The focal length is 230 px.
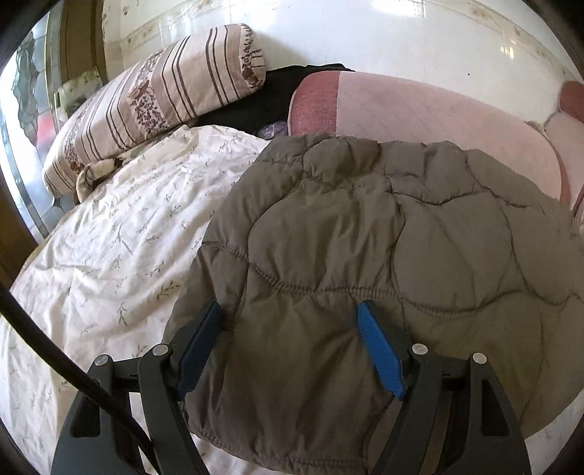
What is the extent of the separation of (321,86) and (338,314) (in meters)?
0.451

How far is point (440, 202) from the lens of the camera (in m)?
0.147

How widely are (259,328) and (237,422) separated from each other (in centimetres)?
5.1

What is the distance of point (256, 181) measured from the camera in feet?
0.585

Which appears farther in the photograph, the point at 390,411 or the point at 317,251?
the point at 317,251

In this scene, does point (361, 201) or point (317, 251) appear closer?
point (317, 251)

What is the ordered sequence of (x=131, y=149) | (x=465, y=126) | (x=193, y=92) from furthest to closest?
(x=131, y=149)
(x=193, y=92)
(x=465, y=126)

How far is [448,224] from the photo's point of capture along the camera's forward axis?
0.410 ft

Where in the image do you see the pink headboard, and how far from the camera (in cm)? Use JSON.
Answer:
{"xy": [420, 121], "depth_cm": 31.6}

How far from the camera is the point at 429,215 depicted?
5.29 inches

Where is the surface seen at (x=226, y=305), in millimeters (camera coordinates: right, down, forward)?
(-36, 34, 117)

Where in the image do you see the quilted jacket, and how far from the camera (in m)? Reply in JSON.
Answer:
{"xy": [383, 256], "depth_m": 0.122}

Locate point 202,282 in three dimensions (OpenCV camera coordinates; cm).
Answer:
(-5.4, 2.3, 12.9)

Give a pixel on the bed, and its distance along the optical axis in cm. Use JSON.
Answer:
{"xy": [110, 238], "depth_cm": 26.8}

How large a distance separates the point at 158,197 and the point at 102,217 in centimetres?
14.0

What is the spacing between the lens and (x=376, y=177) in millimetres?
182

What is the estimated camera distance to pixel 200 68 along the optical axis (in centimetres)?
32.5

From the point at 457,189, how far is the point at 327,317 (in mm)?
152

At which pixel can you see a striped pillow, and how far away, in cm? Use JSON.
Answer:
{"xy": [153, 106], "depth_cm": 35.5}

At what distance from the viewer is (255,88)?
405 millimetres

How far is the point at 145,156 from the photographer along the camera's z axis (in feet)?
1.296
